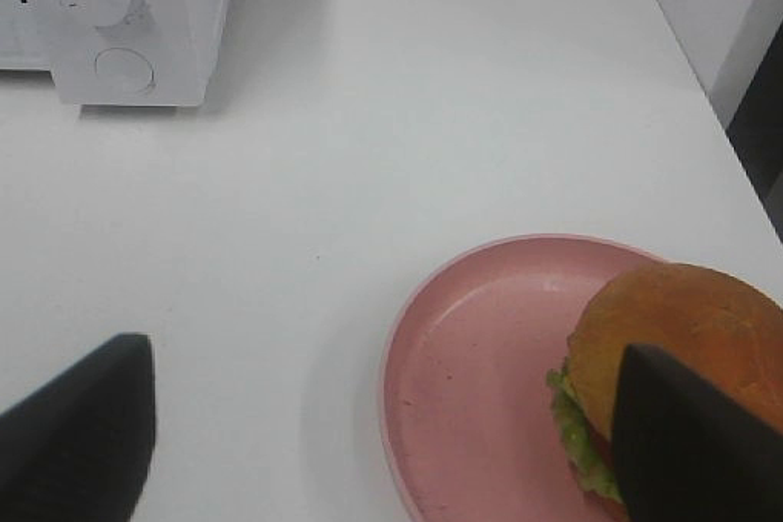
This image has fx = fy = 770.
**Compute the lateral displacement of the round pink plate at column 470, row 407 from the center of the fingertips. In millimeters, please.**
Approximately 41 mm right.

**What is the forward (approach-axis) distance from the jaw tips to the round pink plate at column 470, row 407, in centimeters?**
About 20.3 cm.

